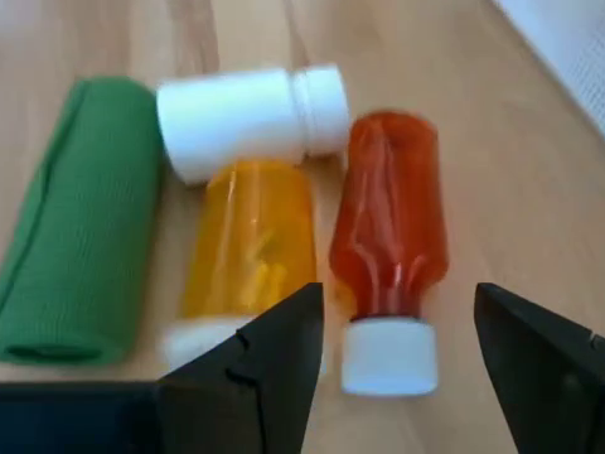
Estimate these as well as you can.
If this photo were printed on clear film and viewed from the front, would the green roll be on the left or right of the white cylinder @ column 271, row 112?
left

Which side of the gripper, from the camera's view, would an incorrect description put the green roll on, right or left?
right

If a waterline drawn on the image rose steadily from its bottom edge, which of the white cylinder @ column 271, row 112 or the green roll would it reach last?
the white cylinder

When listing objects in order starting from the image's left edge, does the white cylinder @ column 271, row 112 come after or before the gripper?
before

